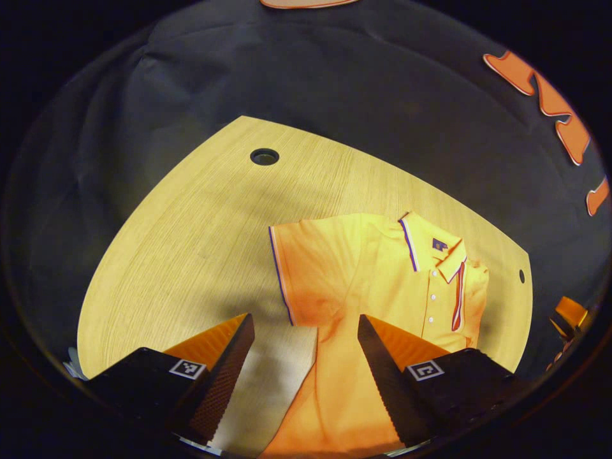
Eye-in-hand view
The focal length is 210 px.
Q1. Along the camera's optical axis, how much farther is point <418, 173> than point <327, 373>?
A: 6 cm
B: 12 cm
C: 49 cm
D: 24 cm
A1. D

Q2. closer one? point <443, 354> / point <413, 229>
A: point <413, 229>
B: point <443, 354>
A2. B

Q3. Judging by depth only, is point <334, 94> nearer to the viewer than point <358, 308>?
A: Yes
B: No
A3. B

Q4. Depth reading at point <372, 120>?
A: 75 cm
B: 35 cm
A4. B

